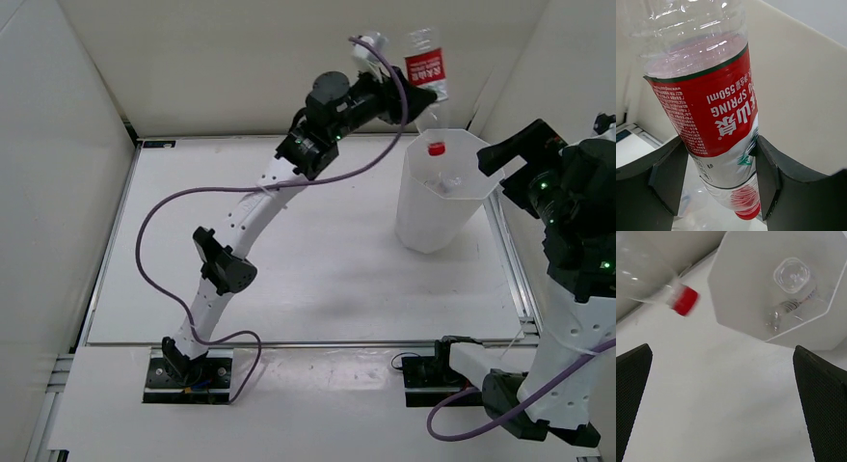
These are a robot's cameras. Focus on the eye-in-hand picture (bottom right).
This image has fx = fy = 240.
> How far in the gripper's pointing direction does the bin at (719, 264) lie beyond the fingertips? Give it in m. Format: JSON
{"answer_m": 0.256}
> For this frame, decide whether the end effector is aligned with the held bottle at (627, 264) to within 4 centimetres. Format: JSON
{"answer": false}
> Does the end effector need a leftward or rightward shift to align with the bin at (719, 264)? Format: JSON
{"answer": "left"}
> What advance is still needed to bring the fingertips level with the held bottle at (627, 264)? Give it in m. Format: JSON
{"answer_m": 0.099}
